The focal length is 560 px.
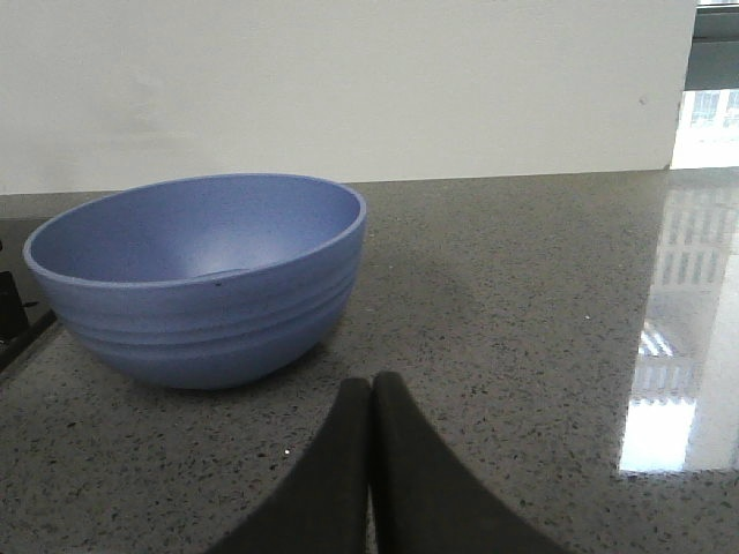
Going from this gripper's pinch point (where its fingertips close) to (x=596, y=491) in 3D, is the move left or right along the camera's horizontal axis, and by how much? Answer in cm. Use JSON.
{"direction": "right", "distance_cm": 7.7}

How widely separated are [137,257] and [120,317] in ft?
0.382

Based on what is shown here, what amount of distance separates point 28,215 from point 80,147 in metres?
0.090

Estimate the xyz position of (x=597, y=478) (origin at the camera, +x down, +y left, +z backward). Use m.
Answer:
(0.077, -0.080, -0.205)

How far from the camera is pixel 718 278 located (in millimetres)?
350

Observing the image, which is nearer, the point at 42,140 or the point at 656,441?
the point at 656,441

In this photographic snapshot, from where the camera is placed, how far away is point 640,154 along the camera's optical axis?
1.903ft

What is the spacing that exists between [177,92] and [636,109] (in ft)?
1.470

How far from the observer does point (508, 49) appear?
537mm

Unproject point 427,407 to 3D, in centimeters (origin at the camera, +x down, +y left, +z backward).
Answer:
(6.2, -2.3, -24.4)

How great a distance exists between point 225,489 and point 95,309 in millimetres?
81

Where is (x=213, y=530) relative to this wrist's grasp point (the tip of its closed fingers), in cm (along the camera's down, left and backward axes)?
(5.7, 5.5, -7.4)

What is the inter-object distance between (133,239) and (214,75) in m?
0.284

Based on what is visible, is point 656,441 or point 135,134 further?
point 135,134

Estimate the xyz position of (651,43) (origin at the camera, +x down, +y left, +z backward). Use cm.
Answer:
(-20.8, -26.1, -53.6)

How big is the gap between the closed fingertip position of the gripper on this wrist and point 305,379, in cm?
15.4

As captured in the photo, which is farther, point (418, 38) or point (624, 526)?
point (418, 38)

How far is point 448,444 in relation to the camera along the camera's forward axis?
223 mm

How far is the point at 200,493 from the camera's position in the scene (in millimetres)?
206

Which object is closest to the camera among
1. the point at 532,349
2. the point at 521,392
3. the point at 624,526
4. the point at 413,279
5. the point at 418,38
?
the point at 624,526

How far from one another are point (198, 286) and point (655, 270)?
292 mm

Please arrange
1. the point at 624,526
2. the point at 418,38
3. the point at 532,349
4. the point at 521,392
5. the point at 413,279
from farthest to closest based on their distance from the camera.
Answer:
the point at 418,38
the point at 413,279
the point at 532,349
the point at 521,392
the point at 624,526

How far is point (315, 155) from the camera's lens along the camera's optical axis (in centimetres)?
57.3

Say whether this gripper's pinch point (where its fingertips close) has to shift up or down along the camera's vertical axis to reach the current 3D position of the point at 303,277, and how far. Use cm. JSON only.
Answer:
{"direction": "up", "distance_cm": 2.7}

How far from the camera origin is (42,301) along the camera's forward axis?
1.113ft

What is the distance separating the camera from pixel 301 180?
329mm

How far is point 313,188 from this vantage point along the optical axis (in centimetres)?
32.2
